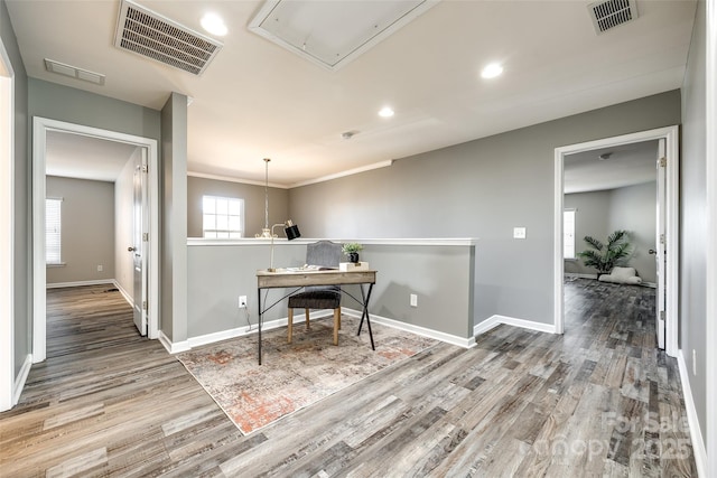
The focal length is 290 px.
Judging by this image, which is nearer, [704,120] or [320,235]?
[704,120]

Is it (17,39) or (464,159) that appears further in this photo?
(464,159)

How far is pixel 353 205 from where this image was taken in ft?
19.4

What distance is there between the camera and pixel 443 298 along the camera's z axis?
3100mm

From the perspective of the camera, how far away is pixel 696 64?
1812 millimetres

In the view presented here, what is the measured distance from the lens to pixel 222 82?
259cm

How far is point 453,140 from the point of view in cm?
411

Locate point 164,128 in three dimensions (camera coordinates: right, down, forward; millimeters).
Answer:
(-2009, -1146, 3043)

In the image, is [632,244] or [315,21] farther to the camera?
[632,244]

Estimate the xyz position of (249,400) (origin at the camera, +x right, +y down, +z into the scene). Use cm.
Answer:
(-73, 108, 197)

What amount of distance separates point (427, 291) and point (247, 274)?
2012 millimetres

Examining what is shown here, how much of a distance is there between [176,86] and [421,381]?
3.28 metres

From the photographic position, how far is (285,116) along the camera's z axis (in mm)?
3340

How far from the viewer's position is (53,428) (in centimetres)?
168

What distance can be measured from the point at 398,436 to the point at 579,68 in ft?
9.89

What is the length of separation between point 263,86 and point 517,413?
3.18 meters

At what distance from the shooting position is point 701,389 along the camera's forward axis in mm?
1470

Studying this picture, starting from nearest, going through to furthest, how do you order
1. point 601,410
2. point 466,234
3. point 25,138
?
point 601,410
point 25,138
point 466,234

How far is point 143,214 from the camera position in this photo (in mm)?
3156

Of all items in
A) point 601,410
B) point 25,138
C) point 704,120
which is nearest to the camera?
point 704,120

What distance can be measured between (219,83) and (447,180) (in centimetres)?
315

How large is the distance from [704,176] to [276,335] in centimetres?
348

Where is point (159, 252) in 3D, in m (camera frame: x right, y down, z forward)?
(-2.09, 0.14, 3.09)
